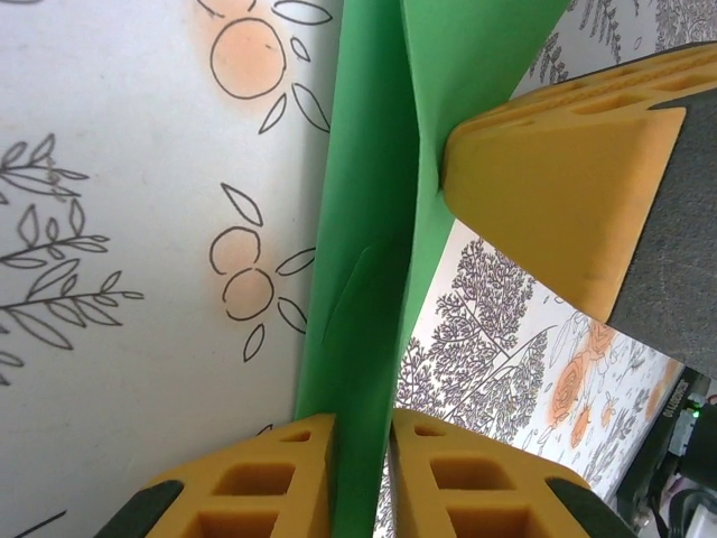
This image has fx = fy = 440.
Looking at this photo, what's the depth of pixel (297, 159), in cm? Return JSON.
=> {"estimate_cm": 7.6}
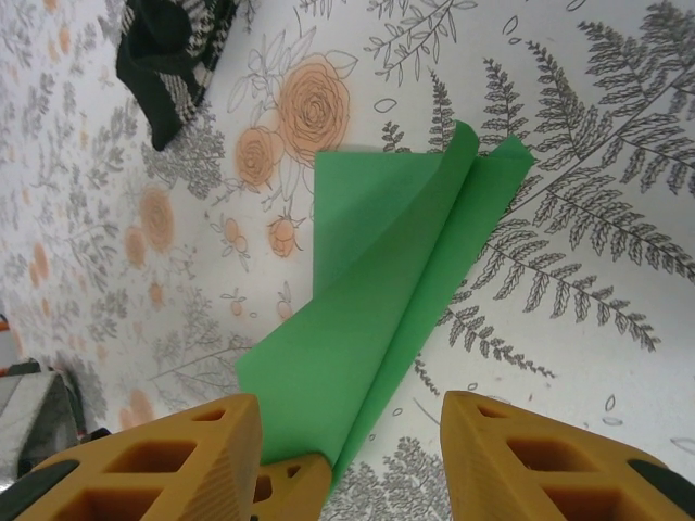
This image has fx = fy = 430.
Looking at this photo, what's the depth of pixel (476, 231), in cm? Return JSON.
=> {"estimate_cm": 13.5}
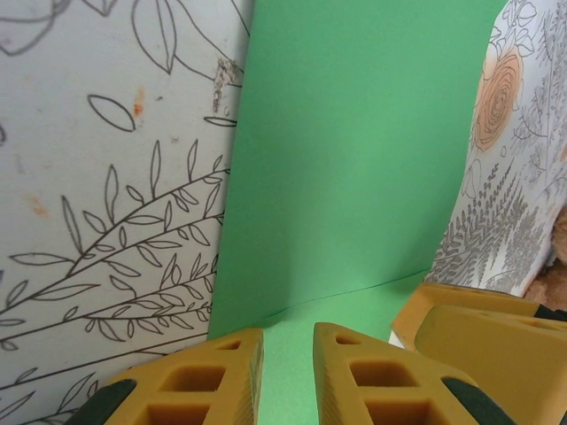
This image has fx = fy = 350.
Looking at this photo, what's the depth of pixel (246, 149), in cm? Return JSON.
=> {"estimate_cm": 6.9}
